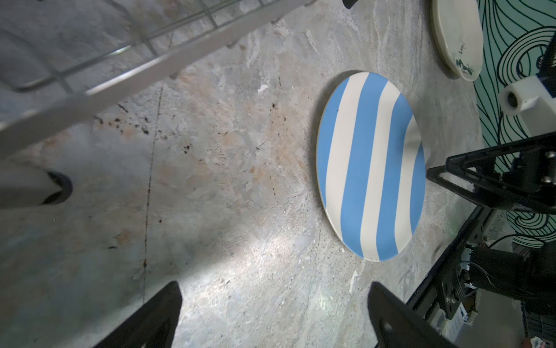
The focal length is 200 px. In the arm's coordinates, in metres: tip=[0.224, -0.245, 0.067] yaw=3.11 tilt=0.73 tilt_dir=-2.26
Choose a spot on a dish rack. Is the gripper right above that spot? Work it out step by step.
Dish rack: pixel (74, 102)
Spot straight below the gripper: (233, 257)
Error right in the image ≈ -0.093 m
Error up in the image ≈ 0.091 m
Image right, in the arm's axes = (cos(yaw), sin(yaw)) = (cos(3.11), sin(3.11)) = (-1.000, 0.032)
Image up, in the arm's axes = (-sin(yaw), cos(yaw)) = (-0.032, -1.000)
Move = error right · image right + error up · image up = -0.093 · (-1.000, 0.032) + 0.091 · (-0.032, -1.000) = (0.090, -0.094) m
Target = tip + move = (0.224, -0.245) + (0.090, -0.094) = (0.314, -0.339) m
Distance to move = √(0.090² + (-0.094)²) = 0.130 m
Lined up (within 0.02 m)? 0.130 ≥ 0.02, so no
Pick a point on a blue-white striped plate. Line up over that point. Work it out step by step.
Blue-white striped plate: pixel (369, 146)
Spot straight below the gripper: (233, 257)
Error right in the image ≈ 0.163 m
Error up in the image ≈ 0.098 m
Image right, in the arm's axes = (cos(yaw), sin(yaw)) = (cos(3.11), sin(3.11)) = (-1.000, 0.032)
Image up, in the arm's axes = (-sin(yaw), cos(yaw)) = (-0.032, -1.000)
Move = error right · image right + error up · image up = 0.163 · (-1.000, 0.032) + 0.098 · (-0.032, -1.000) = (-0.166, -0.093) m
Target = tip + move = (0.224, -0.245) + (-0.166, -0.093) = (0.058, -0.338) m
Distance to move = √((-0.166)² + (-0.093)²) = 0.190 m
Lined up before the move (within 0.02 m)? 0.190 ≥ 0.02, so no
